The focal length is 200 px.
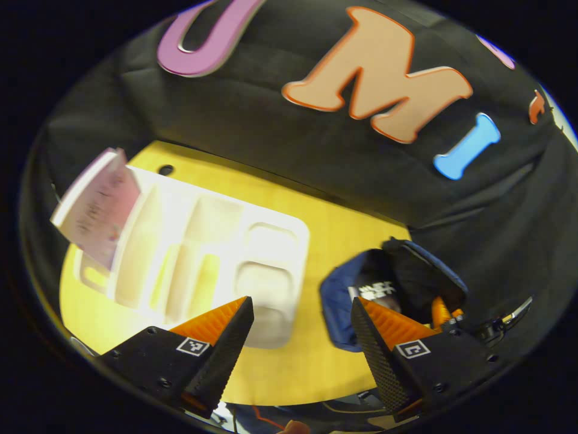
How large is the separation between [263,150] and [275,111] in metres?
0.15

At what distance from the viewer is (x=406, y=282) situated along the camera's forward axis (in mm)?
410

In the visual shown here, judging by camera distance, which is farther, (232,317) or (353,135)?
(353,135)

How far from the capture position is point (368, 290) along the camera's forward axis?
1.518ft

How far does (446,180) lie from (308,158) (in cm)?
48.6

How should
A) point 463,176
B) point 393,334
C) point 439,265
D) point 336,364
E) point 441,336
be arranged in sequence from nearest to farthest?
point 441,336
point 393,334
point 439,265
point 336,364
point 463,176

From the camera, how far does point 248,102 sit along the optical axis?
337 mm

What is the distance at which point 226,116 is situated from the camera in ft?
1.23

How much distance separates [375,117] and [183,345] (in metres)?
0.49

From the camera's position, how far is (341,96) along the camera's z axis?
1.008ft

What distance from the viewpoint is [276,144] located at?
1.511ft

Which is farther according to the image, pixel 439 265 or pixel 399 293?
pixel 399 293

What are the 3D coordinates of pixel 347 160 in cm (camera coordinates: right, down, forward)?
(15.6, -17.6, 48.8)

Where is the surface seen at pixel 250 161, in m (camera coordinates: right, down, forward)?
(-0.116, -0.184, 0.536)

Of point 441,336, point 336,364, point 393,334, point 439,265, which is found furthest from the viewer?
point 336,364

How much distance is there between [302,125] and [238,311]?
0.42 metres

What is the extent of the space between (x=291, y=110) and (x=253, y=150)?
0.18 metres

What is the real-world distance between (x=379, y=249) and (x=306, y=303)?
0.983ft

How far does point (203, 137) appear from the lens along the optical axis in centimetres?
44.6

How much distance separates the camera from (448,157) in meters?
0.40

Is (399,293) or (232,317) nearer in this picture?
(232,317)

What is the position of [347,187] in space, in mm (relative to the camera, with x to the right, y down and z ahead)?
(186, -109, 588)

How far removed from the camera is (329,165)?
1.685ft
